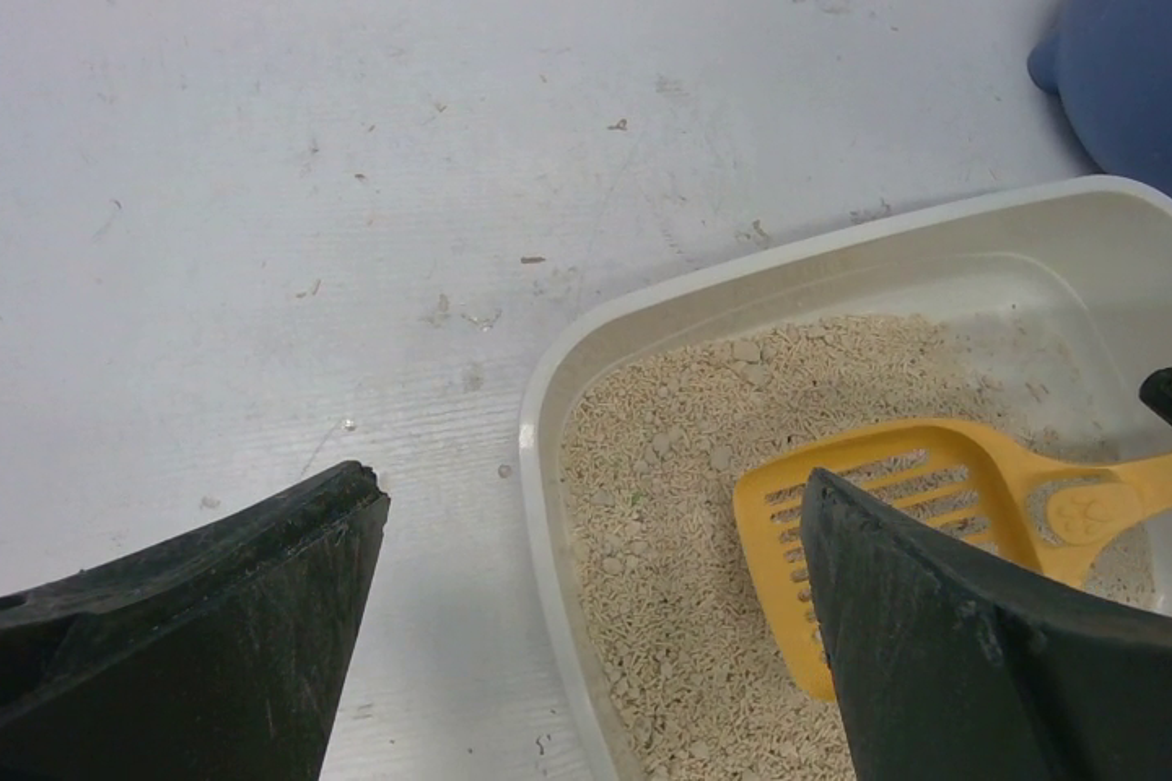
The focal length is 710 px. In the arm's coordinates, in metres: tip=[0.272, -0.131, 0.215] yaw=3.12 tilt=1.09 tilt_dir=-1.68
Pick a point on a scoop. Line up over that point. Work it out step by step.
Scoop: at (941, 467)
Where the gripper would land: (543, 506)
Error right in the picture ≈ 0.157 m
Error up in the picture ≈ 0.017 m
Picture right, in the arm's axes = (cos(yaw), sin(yaw)) = (cos(3.12), sin(3.12)) = (-1.000, 0.022)
Picture up, in the arm's axes = (-sin(yaw), cos(yaw)) = (-0.022, -1.000)
Move = error right × picture right + error up × picture up = 0.157 × (-1.000, 0.022) + 0.017 × (-0.022, -1.000) = (-0.157, -0.014) m
Target = tip + move = (0.272, -0.131) + (-0.157, -0.014) = (0.115, -0.145) m
Length of the move = √((-0.157)² + (-0.014)²) = 0.158 m
Lined up already (within 0.02 m)? 0.158 ≥ 0.02, so no
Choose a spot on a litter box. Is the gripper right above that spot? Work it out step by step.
Litter box: at (1081, 259)
Where the gripper would land: (543, 506)
Error right in the picture ≈ 0.288 m
Error up in the picture ≈ 0.138 m
Picture right, in the arm's axes = (cos(yaw), sin(yaw)) = (cos(3.12), sin(3.12)) = (-1.000, 0.022)
Picture up, in the arm's axes = (-sin(yaw), cos(yaw)) = (-0.022, -1.000)
Move = error right × picture right + error up × picture up = 0.288 × (-1.000, 0.022) + 0.138 × (-0.022, -1.000) = (-0.291, -0.132) m
Target = tip + move = (0.272, -0.131) + (-0.291, -0.132) = (-0.019, -0.263) m
Length of the move = √((-0.291)² + (-0.132)²) = 0.320 m
Lined up (within 0.02 m)? 0.320 ≥ 0.02, so no
